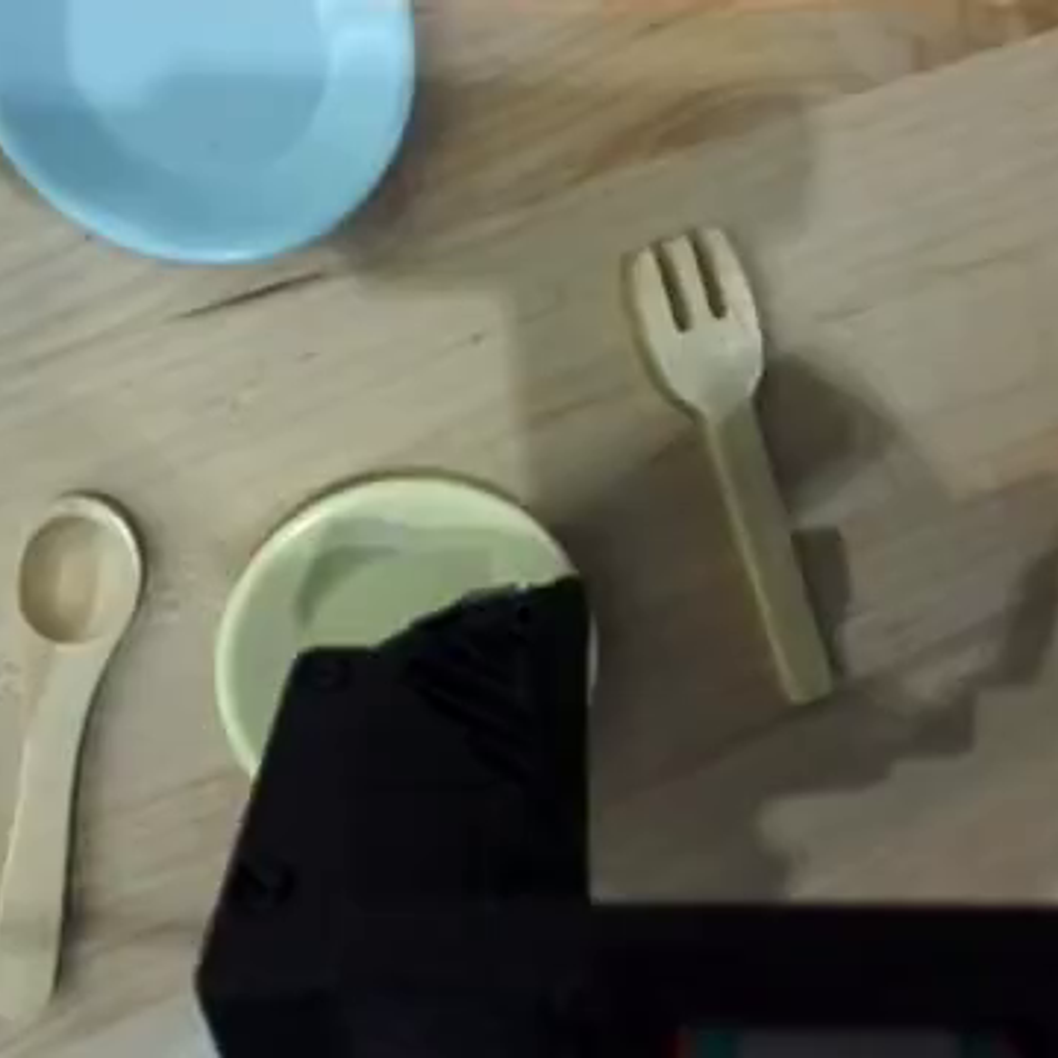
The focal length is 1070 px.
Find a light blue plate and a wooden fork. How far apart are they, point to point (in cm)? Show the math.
Light blue plate: pixel (192, 101), depth: about 20.3 cm
Wooden fork: pixel (733, 509), depth: about 24.8 cm
Difference across the image: about 13.3 cm
Depth difference = 24.8 - 20.3 = 4.5 cm
Total distance = sqrt(difference across the image^2 + depth difference^2) = sqrt(13.3^2 + 4.5^2) = 14.0 cm
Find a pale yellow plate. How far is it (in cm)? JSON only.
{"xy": [368, 589], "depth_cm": 22.4}
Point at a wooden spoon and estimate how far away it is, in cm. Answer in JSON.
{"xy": [48, 742], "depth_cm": 21.8}
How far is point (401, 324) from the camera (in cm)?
22.3
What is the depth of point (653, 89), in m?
0.228
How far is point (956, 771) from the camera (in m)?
0.277
